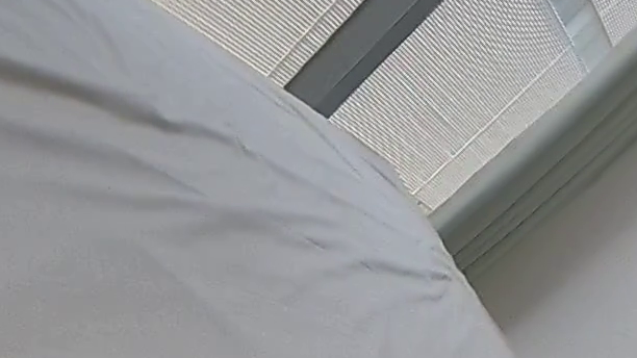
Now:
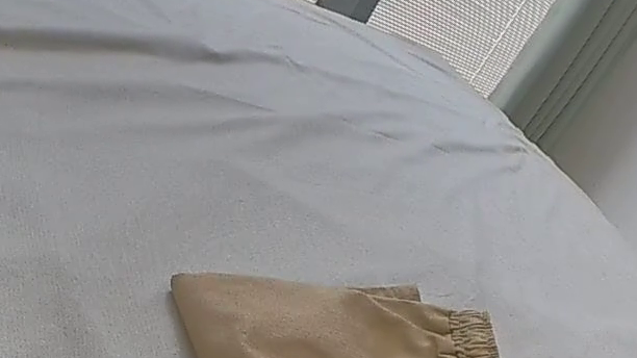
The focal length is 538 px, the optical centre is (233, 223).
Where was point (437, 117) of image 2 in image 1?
[372, 230]
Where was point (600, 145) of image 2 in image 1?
[525, 285]
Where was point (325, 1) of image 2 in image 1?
[293, 87]
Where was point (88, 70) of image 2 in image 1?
[27, 110]
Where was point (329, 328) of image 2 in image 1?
out of view
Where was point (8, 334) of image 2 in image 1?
out of view
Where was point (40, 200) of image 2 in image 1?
out of view
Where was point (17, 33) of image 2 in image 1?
out of view
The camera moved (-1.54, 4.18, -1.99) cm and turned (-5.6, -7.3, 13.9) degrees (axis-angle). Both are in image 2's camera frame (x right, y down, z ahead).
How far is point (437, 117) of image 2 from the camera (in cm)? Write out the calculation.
In image 1: (372, 230)
Lens distortion: too large to triangulate
Depth by eye ≈ 99.6 cm
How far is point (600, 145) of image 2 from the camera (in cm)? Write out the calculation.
In image 1: (525, 285)
Lens distortion: too large to triangulate
Depth by eye ≈ 179.9 cm
